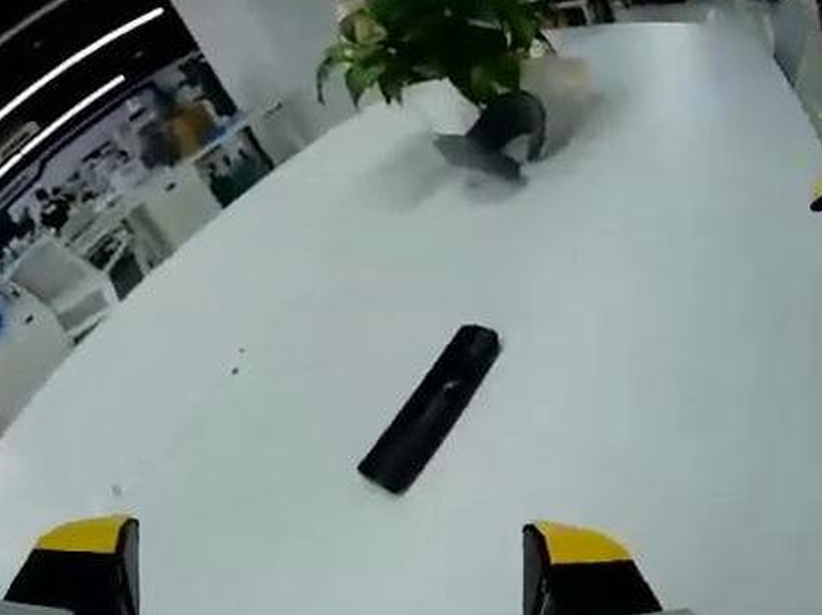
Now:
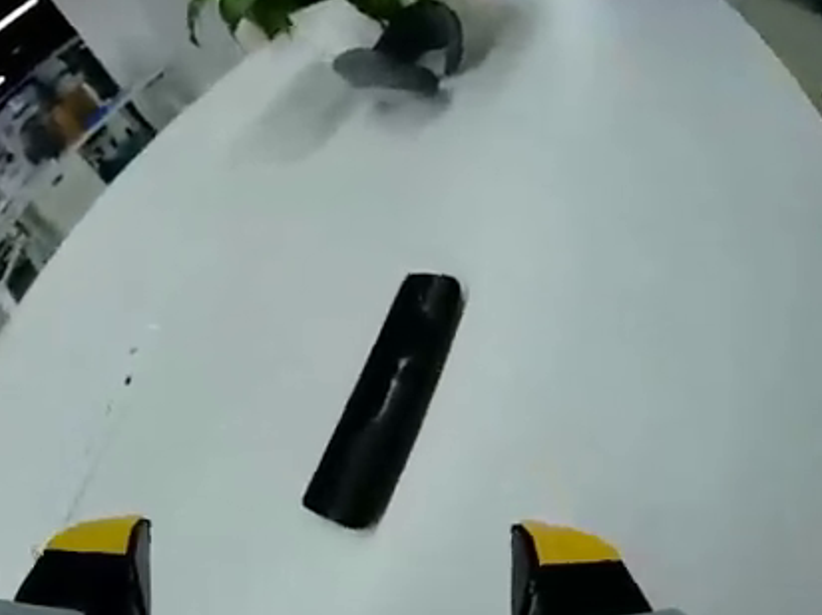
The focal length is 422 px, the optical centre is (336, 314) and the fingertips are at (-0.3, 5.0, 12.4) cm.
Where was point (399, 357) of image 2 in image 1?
[446, 380]
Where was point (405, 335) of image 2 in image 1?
[452, 366]
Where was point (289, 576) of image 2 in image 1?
[333, 524]
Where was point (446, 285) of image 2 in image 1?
[489, 336]
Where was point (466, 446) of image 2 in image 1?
[481, 447]
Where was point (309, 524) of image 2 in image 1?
[357, 487]
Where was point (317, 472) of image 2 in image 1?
[372, 449]
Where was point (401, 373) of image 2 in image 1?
[445, 391]
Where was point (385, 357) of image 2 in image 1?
[436, 379]
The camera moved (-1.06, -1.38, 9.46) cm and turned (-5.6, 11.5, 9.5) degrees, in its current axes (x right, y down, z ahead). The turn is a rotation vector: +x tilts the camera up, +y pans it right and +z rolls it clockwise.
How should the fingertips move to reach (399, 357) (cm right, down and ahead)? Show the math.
Same point in image 1: (446, 380)
Lens distortion: too large to triangulate
Estimated depth ≈ 22.7 cm
Right of the camera = (x − centre x) × depth / focal length = (399 − 336) × 22.7 / 422 = 3.4 cm
Down from the camera = (y − centre y) × depth / focal length = (357 − 314) × 22.7 / 422 = 2.3 cm
Offset = (right, down, depth) − fingertips = (3.4, 2.3, 22.7) − (-0.3, 5.0, 12.4) = (3.7, -2.7, 10.3) cm
Between the fingers? no
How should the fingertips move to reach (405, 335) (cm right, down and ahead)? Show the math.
Same point in image 1: (452, 366)
Lens distortion: too large to triangulate
Estimated depth ≈ 23.3 cm
Right of the camera = (x − centre x) × depth / focal length = (405 − 336) × 23.3 / 422 = 3.8 cm
Down from the camera = (y − centre y) × depth / focal length = (335 − 314) × 23.3 / 422 = 1.2 cm
Offset = (right, down, depth) − fingertips = (3.8, 1.2, 23.3) − (-0.3, 5.0, 12.4) = (4.1, -3.8, 10.9) cm
Between the fingers? no
